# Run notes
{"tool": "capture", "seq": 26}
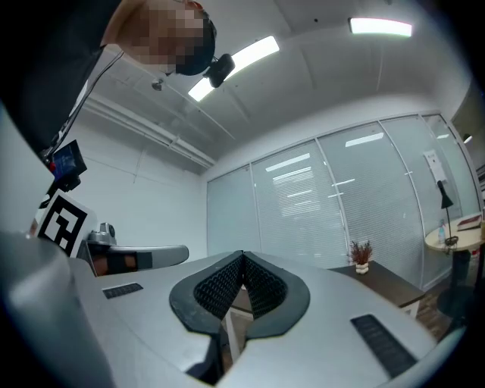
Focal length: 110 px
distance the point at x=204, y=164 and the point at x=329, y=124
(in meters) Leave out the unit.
2.35
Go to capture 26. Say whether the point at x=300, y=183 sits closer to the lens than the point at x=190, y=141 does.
yes
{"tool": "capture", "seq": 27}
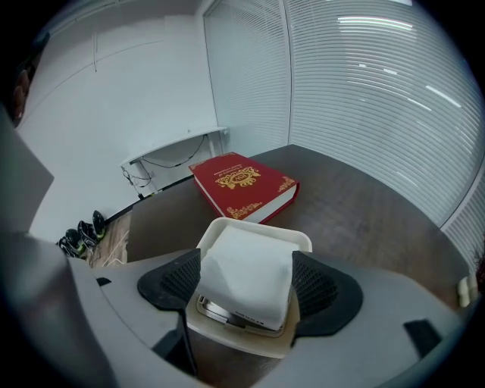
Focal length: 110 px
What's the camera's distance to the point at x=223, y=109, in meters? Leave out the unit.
1.12
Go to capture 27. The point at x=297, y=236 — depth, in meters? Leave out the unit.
0.13
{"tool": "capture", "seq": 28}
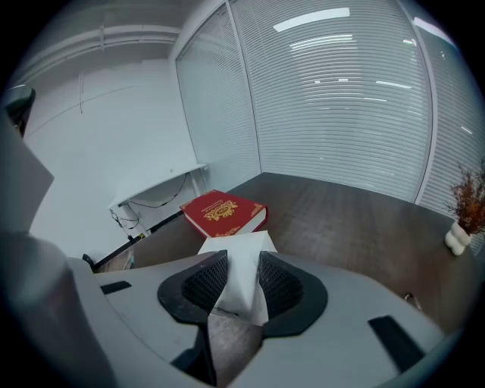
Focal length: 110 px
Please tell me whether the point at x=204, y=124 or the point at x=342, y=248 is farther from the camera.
point at x=204, y=124
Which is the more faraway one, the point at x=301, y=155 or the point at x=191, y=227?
point at x=301, y=155
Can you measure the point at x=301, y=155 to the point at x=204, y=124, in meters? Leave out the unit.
1.03
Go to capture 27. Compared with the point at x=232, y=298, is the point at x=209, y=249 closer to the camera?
no
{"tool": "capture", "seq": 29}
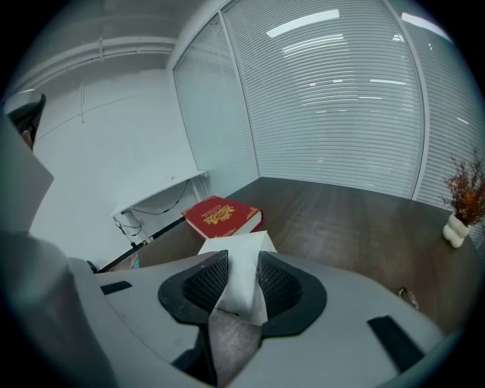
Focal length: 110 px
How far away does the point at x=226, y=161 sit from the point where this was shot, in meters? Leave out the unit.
1.13
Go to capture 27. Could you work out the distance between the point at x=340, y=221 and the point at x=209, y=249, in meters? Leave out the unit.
0.26
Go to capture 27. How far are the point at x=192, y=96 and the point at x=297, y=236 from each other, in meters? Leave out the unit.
1.67
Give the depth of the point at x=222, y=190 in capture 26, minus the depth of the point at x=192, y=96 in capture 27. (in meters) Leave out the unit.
1.05
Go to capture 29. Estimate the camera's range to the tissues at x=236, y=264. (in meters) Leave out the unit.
0.11
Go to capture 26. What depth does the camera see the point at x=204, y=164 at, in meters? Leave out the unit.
2.30
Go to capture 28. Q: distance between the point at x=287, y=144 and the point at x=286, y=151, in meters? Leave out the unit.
0.05
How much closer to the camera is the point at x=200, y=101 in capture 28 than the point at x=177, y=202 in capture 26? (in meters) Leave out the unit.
0.91
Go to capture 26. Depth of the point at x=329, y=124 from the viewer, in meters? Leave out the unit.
1.27
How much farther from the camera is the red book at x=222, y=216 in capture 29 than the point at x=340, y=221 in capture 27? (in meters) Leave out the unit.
0.15
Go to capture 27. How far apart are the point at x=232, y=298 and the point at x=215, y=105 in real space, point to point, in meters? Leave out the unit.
1.68
